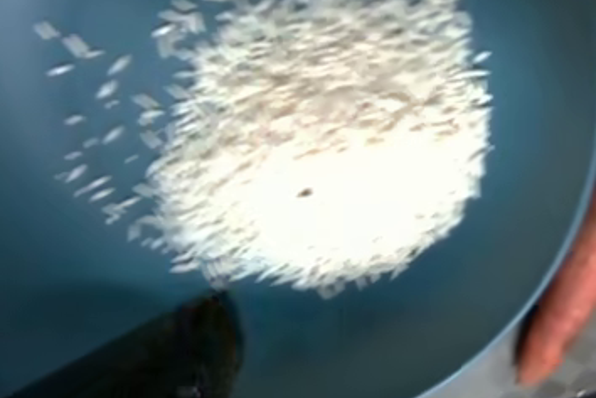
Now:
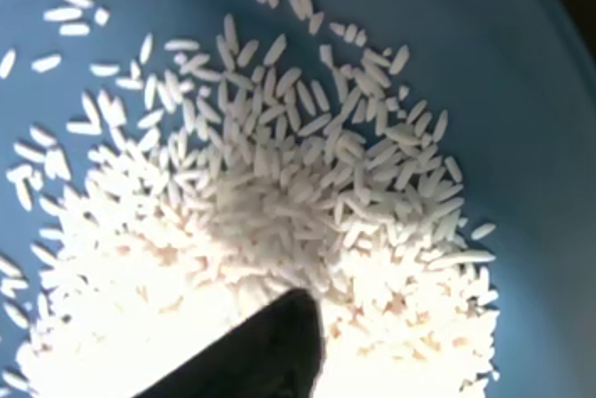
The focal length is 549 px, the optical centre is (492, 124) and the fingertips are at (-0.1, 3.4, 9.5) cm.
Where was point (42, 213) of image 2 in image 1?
[177, 60]
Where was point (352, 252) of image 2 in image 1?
[404, 70]
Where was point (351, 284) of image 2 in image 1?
[404, 89]
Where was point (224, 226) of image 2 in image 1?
[320, 58]
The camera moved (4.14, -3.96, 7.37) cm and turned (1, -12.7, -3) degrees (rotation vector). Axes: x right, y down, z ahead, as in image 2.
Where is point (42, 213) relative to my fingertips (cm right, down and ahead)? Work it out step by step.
Same point in image 1: (177, 60)
Lens distortion: small
With the camera's turn undone = (177, 60) rotated by (-1, 12.7, 3) degrees = (326, 63)
Parallax in x = 326 - 42 = 284 px
Pixels from centre = 326 - 492 = -166 px
Depth = (focal length × move right - pixels from centre × move ahead) / parallax = (549 × 4.14 - (-166) × 7.37) / 284 = (2272.86 - (-1223.42)) / 284 = 3496.28 / 284 = 12.3 cm
Right of the camera = (x - centre x) × depth / focal length = (42 - 492) × 12.3 / 549 = -10.1 cm
Down from the camera = (y - centre y) × depth / focal length = (213 - 124) × 12.3 / 549 = 2.0 cm
From the fingertips = (right, down, depth) - fingertips = (-10.1, 2.0, 12.3) - (-0.1, 3.4, 9.5) = (-10.0, -1.4, 2.8) cm
Is that point where the fingertips would close? no
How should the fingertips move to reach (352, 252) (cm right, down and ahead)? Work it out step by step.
Same point in image 1: (404, 70)
Lens distortion: small
With the camera's turn undone = (404, 70) rotated by (-1, 12.7, 3) degrees = (529, 79)
Parallax in x = 529 - 352 = 177 px
Pixels from centre = 529 - 492 = 37 px
Depth = (focal length × move right - pixels from centre × move ahead) / parallax = (549 × 4.14 - 37 × 7.37) / 177 = (2272.86 - 272.69) / 177 = 2000.17 / 177 = 11.3 cm
Right of the camera = (x - centre x) × depth / focal length = (352 - 492) × 11.3 / 549 = -2.9 cm
Down from the camera = (y - centre y) × depth / focal length = (252 - 124) × 11.3 / 549 = 2.6 cm
From the fingertips = (right, down, depth) - fingertips = (-2.9, 2.6, 11.3) - (-0.1, 3.4, 9.5) = (-2.8, -0.8, 1.8) cm
Is that point where the fingertips would close? no
